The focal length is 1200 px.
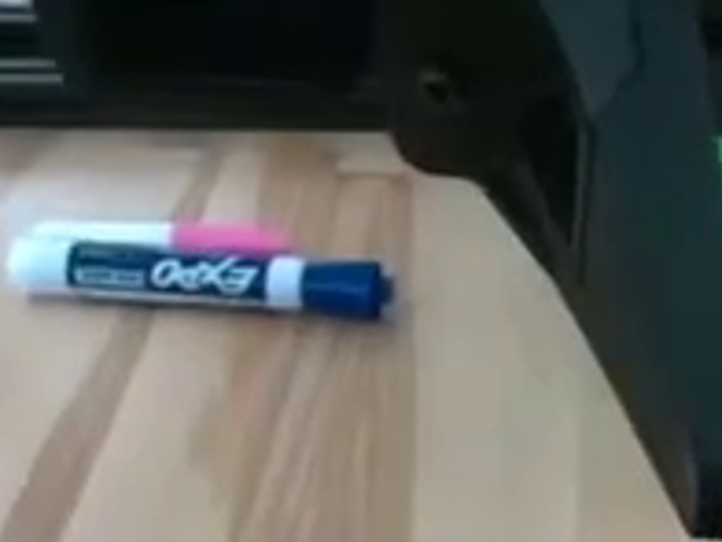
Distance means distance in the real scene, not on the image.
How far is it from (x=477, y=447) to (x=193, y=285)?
112 millimetres

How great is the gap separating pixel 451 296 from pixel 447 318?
1.2cm

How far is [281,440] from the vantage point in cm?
35.5

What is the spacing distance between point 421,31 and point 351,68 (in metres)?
0.031

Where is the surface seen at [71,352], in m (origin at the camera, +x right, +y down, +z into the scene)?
(-0.085, 0.026, 0.399)

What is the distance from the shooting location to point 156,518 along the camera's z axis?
13.22 inches

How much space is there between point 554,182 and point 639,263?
0.030m

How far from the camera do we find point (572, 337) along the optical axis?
0.378 meters

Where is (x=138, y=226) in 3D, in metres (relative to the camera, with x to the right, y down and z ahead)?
(-0.072, -0.014, 0.443)

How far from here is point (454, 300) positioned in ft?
1.319

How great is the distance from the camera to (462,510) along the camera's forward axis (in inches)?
12.74

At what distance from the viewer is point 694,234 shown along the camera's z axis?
0.321 ft

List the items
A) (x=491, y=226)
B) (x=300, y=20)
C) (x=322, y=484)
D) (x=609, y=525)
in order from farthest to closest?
(x=491, y=226)
(x=322, y=484)
(x=609, y=525)
(x=300, y=20)

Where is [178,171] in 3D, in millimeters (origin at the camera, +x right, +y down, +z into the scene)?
(-64, -36, 486)

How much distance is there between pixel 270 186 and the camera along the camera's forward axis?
471 mm

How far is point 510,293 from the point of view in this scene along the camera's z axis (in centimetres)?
40.3

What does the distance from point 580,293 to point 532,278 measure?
0.298 m

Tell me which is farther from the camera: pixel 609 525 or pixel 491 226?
pixel 491 226

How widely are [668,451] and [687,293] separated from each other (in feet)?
0.043

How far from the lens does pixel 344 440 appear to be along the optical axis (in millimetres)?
352

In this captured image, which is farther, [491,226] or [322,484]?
[491,226]

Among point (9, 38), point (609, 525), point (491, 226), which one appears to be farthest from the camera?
point (9, 38)
